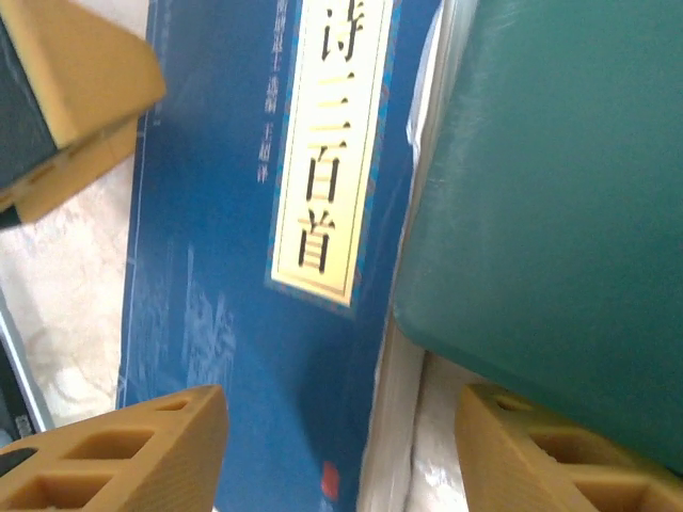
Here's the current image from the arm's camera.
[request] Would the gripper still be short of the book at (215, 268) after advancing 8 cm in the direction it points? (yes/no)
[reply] no
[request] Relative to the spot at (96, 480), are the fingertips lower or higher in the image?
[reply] higher
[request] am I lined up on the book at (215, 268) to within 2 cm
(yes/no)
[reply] no
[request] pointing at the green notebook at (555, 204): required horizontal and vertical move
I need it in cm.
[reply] 3.2 to the right / 5.1 up
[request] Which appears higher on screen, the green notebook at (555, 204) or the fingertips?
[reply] the green notebook at (555, 204)
